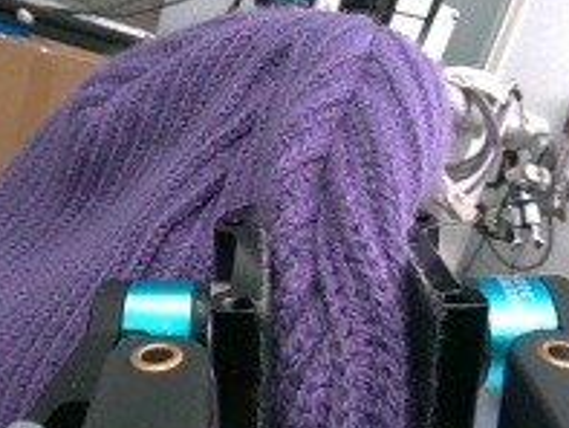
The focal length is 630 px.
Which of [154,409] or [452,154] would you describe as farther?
[452,154]

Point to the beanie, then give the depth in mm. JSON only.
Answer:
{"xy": [281, 218], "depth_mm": 96}

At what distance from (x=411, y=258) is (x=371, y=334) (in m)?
0.013

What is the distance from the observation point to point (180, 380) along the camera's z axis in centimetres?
6.5

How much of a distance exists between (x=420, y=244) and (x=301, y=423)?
0.032 m

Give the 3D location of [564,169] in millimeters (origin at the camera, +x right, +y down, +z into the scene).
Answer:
(1308, -207, 2997)

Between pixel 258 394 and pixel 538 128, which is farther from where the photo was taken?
pixel 538 128

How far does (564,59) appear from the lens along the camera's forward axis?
10.954 feet

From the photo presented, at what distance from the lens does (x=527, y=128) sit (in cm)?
302.9

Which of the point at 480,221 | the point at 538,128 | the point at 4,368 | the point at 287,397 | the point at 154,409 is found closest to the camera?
the point at 154,409

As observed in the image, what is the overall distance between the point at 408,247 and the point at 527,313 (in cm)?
1.9

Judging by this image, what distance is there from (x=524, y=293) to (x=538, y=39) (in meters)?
3.754

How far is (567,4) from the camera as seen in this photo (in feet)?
11.092

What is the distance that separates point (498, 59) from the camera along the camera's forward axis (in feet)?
11.883

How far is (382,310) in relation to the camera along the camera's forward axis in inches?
3.46

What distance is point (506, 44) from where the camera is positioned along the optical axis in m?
3.593

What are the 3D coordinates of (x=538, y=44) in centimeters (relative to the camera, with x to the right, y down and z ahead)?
(136.4, -90.8, 345.9)

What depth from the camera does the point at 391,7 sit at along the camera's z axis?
1.217 metres
